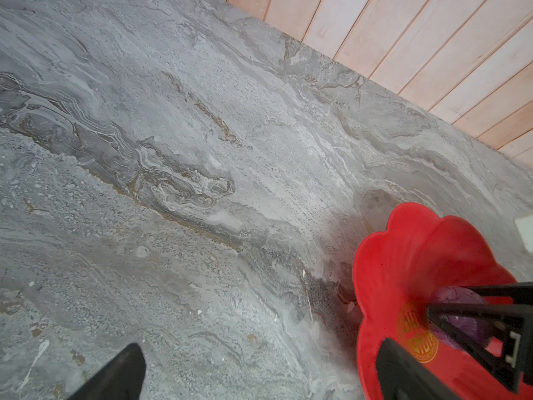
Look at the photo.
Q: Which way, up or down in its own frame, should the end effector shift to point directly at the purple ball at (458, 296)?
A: down
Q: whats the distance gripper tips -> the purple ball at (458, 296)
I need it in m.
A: 0.26
